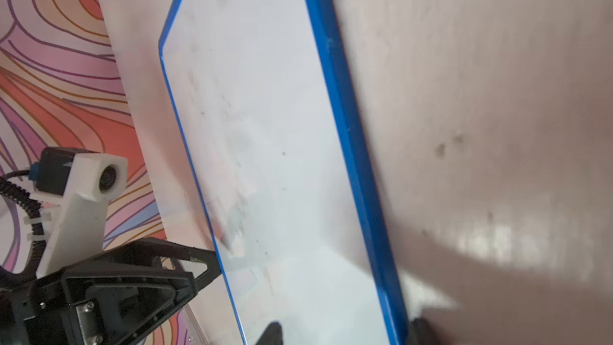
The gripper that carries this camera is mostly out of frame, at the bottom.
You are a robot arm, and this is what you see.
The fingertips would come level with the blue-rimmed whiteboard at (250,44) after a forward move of 7.6 cm.
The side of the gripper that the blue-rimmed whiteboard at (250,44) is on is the left.
